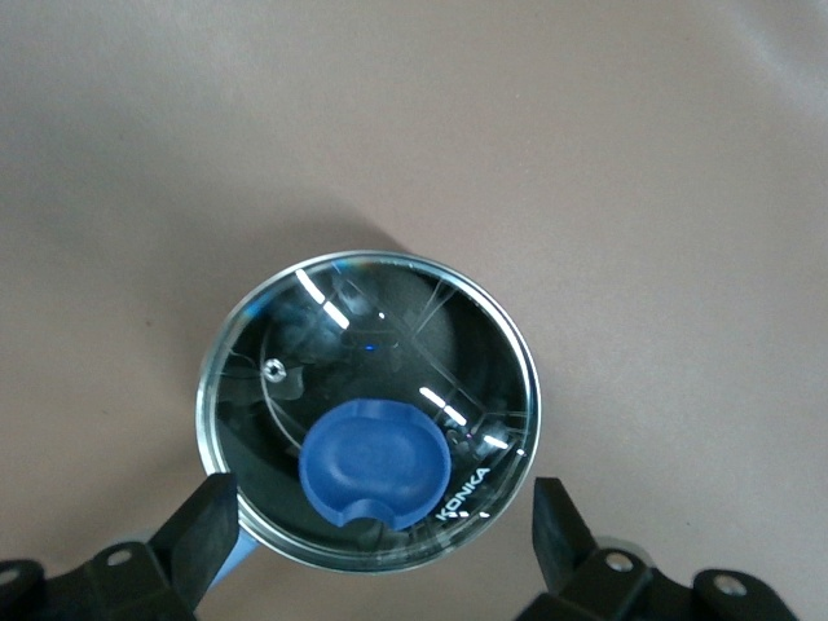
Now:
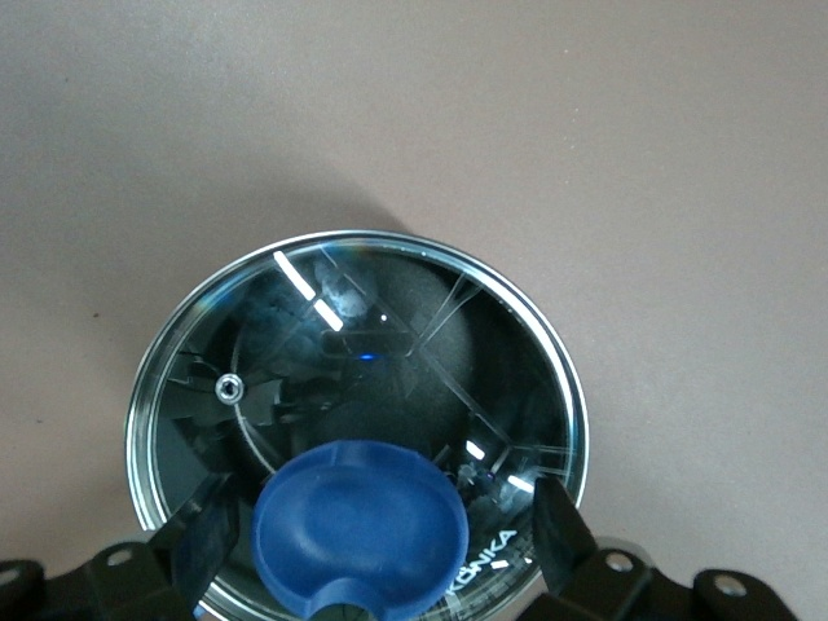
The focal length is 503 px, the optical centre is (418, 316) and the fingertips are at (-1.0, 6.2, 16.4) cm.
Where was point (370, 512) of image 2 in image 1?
[381, 450]
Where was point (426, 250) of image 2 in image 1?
[412, 263]
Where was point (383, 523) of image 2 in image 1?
[391, 458]
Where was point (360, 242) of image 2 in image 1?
[362, 259]
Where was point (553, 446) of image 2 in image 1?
[516, 412]
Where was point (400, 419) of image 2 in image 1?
[400, 391]
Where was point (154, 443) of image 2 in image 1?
[215, 418]
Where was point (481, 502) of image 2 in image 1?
[462, 447]
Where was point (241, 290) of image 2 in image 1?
[277, 299]
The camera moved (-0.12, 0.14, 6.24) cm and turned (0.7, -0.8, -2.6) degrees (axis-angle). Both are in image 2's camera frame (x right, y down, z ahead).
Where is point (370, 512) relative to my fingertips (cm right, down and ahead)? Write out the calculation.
Same point in image 1: (381, 450)
Lens distortion: small
Without the rotation = (381, 450) rotated by (-0.7, 0.8, 2.6) degrees = (382, 455)
Disparity in y = 455 - 512 = -57 px
Pixels from centre = 455 - 316 = 139 px
Depth = (focal length · move down - pixels from centre · move ahead) / disparity = (503 · 0.14 - 139 · 6.24) / (-57) = (70.42 - 867.36) / (-57) = -796.94 / (-57) = 14.0 cm
Right of the camera = (x - centre x) · depth / focal length = (370 - 418) · 14.0 / 503 = -1.3 cm
Down from the camera = (y - centre y) · depth / focal length = (512 - 316) · 14.0 / 503 = 5.5 cm
From the fingertips = (right, down, depth) - fingertips = (-1.3, 5.5, 14.0) - (-1.0, 6.2, 16.4) = (-0.3, -0.7, -2.4) cm
Between the fingers? yes
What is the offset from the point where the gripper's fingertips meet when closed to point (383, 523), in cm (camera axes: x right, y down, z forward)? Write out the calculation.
Same point in image 1: (391, 458)
Lens distortion: small
Without the rotation = (391, 458) rotated by (-0.7, 0.8, 2.6) degrees = (391, 463)
Disparity in y = 463 - 523 = -60 px
Pixels from centre = 463 - 316 = 147 px
Depth = (focal length · move down - pixels from centre · move ahead) / disparity = (503 · 0.14 - 147 · 6.24) / (-60) = (70.42 - 917.28) / (-60) = -846.86 / (-60) = 14.1 cm
Right of the camera = (x - centre x) · depth / focal length = (383 - 418) · 14.1 / 503 = -1.0 cm
Down from the camera = (y - centre y) · depth / focal length = (523 - 316) · 14.1 / 503 = 5.8 cm
From the fingertips = (right, down, depth) - fingertips = (-1.0, 5.8, 14.1) - (-1.0, 6.2, 16.4) = (0.0, -0.4, -2.3) cm
Between the fingers? yes
